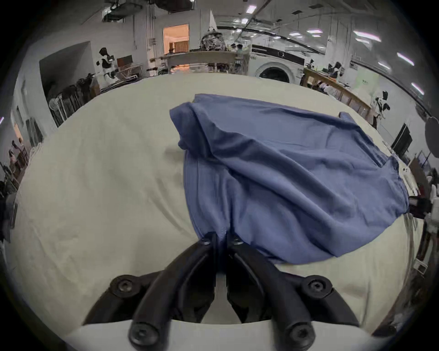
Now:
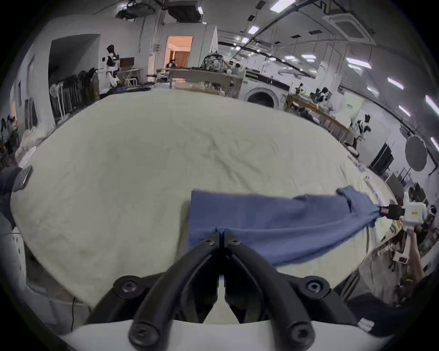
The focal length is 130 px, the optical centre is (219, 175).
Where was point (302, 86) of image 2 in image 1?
[312, 62]
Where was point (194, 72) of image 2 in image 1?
[192, 54]
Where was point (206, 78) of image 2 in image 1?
[208, 60]
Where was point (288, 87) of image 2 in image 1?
[302, 60]
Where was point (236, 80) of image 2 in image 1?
[243, 57]
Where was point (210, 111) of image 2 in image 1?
[210, 88]
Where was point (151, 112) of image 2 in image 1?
[126, 105]
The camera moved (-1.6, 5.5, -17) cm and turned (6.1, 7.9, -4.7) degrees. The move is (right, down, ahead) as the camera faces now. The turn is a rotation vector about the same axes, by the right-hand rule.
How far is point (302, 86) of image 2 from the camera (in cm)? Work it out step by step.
Match in image 1: (312, 62)
Lens distortion: too large to triangulate
Estimated depth ≈ 457.1 cm
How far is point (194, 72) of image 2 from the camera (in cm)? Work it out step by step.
Match in image 1: (192, 54)
Lens distortion: too large to triangulate
Estimated depth ≈ 113.3 cm
